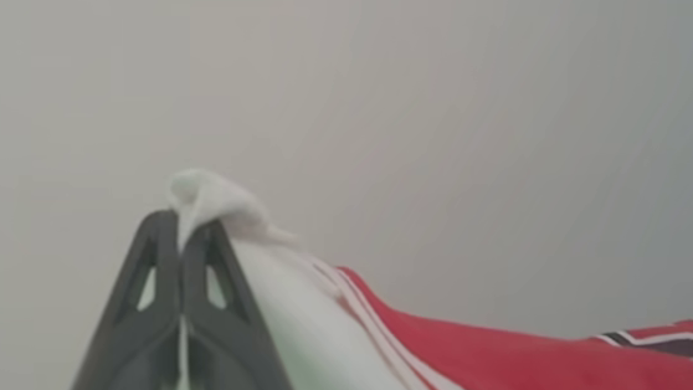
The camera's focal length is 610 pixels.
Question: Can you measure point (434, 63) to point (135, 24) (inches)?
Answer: 7.4

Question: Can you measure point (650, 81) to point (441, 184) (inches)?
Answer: 6.6

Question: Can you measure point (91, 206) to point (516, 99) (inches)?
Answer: 11.3

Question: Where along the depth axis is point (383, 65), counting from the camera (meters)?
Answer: 0.390

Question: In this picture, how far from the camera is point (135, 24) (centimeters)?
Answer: 31.5

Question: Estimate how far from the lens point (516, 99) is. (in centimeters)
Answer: 44.1

